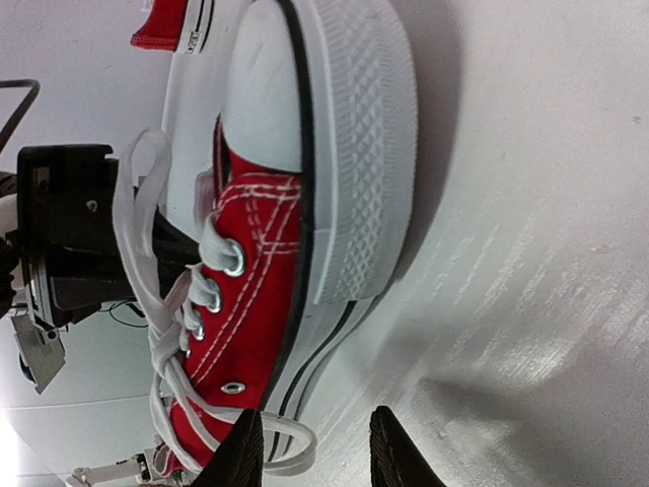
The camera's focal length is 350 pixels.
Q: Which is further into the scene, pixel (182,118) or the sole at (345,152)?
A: pixel (182,118)
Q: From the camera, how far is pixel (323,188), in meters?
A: 0.074 m
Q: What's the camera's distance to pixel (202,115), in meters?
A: 0.305 m
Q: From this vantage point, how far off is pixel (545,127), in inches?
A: 2.4 in
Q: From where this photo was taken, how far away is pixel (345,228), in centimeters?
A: 7.8 cm
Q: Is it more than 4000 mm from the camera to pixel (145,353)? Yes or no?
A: no
